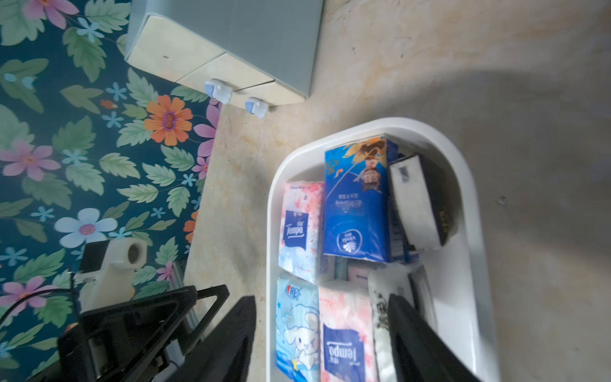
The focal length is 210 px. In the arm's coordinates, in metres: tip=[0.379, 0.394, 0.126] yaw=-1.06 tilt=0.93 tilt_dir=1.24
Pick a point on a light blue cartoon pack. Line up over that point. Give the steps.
Light blue cartoon pack: at (298, 328)
Spot straight below the gripper: (365, 288)
Error right in the image ≈ -0.058 m
Error up in the image ≈ -0.035 m
Image right, in the arm's axes = (cos(yaw), sin(yaw)) = (cos(-1.06), sin(-1.06)) = (0.489, -0.872)
Image up, in the arm's axes = (-sin(yaw), cos(yaw)) = (0.872, 0.489)
Move = error right × image right + error up × image up = -0.058 × (0.489, -0.872) + (-0.035) × (0.872, 0.489) = (-0.059, 0.033) m
Goal = tip + move = (0.379, 0.394) + (-0.059, 0.033) = (0.320, 0.427) m
Length of the move = √((-0.059)² + 0.033²) = 0.068 m
Lined up before moving (within 0.02 m)? 0.068 ≥ 0.02, so no
